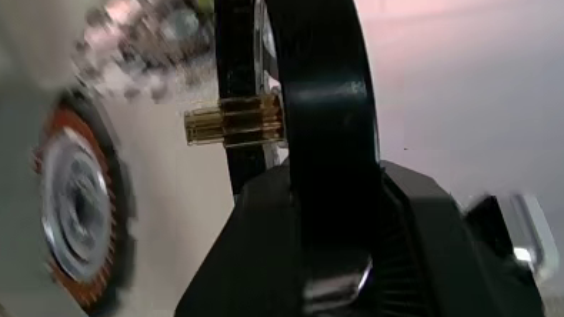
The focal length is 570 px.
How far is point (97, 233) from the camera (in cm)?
23.6
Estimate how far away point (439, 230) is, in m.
0.073
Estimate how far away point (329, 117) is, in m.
0.089
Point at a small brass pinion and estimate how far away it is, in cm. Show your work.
Position in the image: (234, 122)
Opposite edges: (230, 98), (237, 148)
Span in pixels = sqrt((237 - 230)^2 + (148 - 98)^2) = 50 px
Physical span ≈ 1.1 cm
Distance from the camera = focal length * physical span / span in pixels = 570 * 1.1 / 50 = 12.5 cm
